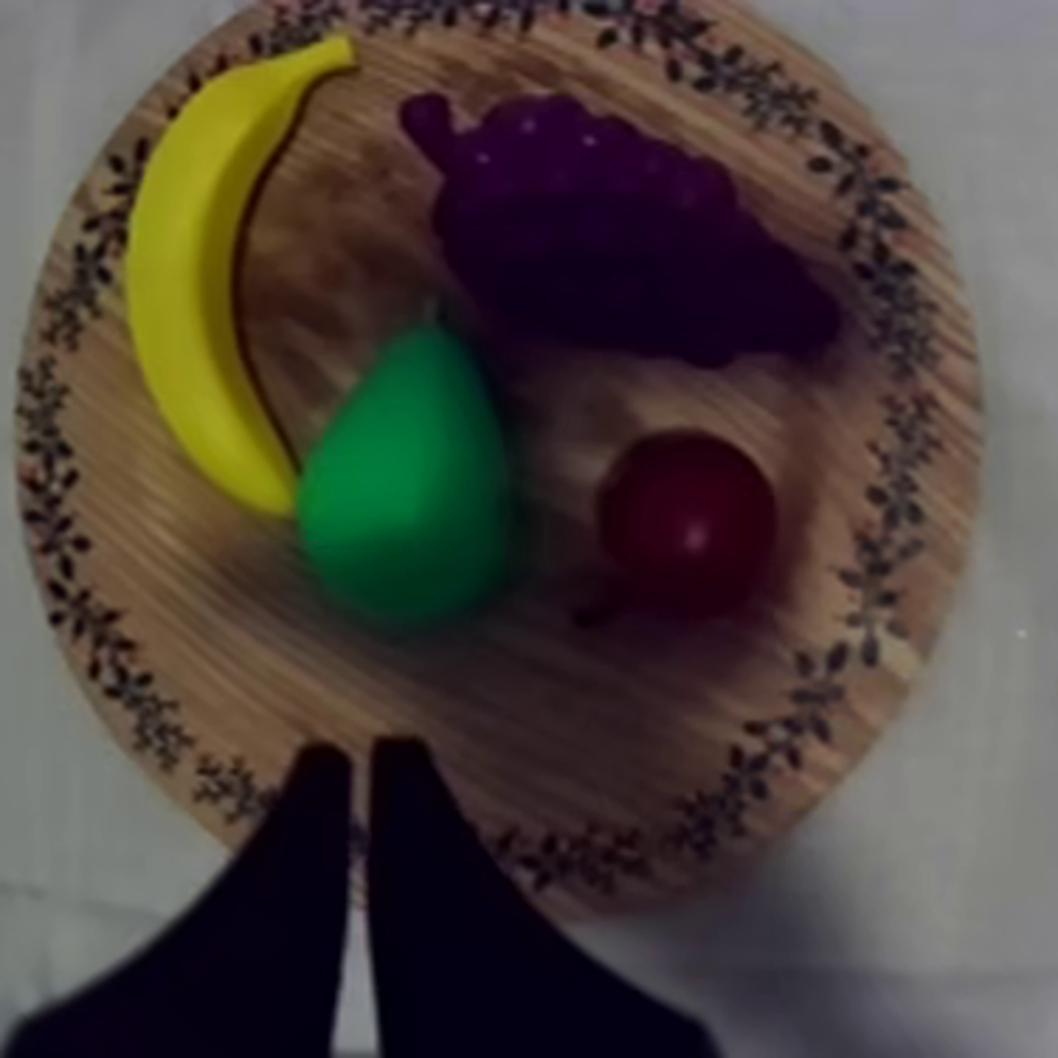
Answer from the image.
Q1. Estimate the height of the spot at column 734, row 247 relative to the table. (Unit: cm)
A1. ~4.2 centimeters

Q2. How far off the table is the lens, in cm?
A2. ~32.0 centimeters

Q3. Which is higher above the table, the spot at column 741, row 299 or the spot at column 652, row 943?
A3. The spot at column 741, row 299

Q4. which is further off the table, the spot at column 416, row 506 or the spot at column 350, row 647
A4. The spot at column 416, row 506

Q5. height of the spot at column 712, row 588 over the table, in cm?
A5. ~3.5 centimeters

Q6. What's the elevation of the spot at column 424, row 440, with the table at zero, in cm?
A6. ~4.8 centimeters

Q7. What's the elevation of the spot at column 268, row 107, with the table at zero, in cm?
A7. ~2.8 centimeters

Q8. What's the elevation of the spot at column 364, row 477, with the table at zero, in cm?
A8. ~5.3 centimeters

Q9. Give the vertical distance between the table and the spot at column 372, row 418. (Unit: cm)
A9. ~4.8 centimeters

